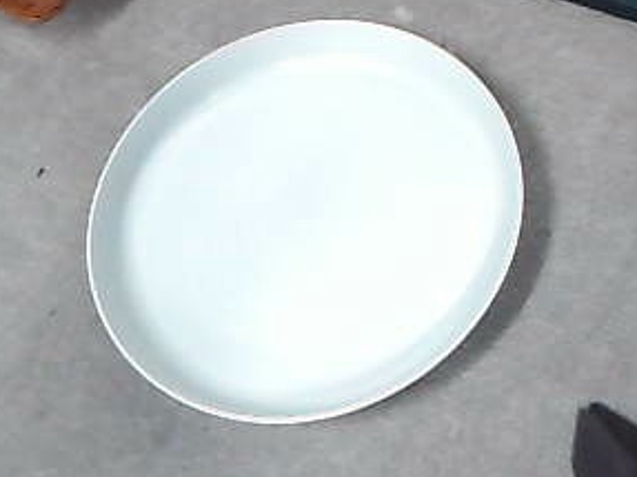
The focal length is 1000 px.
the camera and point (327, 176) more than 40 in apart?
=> Nope.
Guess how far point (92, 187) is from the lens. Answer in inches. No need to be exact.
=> Maybe 18 in.
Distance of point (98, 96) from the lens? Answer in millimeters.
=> I'd estimate 491 mm.
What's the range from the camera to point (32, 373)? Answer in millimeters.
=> Roughly 433 mm from the viewpoint.
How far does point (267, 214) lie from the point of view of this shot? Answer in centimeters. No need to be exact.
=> It's about 43 cm away.
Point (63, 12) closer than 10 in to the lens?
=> Nope.
